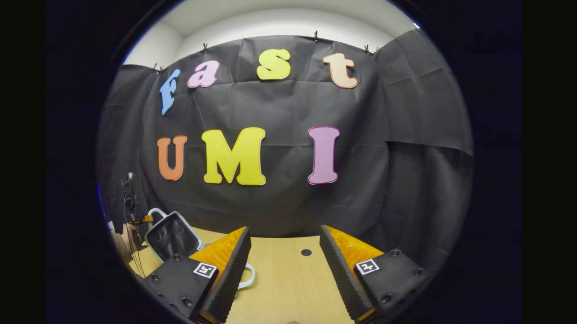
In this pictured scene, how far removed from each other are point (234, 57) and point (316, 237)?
132.2 cm

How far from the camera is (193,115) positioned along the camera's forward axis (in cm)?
79.1

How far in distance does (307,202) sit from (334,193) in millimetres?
153

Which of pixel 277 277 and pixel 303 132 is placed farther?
pixel 303 132

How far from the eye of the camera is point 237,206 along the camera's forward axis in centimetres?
82.6

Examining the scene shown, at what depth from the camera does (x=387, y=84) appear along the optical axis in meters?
0.773

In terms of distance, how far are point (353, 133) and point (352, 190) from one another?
0.351m

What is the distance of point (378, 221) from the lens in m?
0.888

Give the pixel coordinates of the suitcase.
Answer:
(171, 236)

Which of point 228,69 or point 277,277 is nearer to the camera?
point 277,277

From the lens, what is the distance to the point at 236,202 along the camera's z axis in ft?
2.698

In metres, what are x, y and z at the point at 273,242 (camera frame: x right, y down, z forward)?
(-0.081, 0.509, 0.809)

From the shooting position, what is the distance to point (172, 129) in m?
0.799

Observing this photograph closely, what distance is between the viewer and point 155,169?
2.707 feet

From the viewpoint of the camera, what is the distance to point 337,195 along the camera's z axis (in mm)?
837

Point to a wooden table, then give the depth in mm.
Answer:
(289,285), 481 mm

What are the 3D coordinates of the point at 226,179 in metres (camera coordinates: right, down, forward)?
(-0.323, 0.096, 0.801)

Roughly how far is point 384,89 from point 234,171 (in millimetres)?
1057
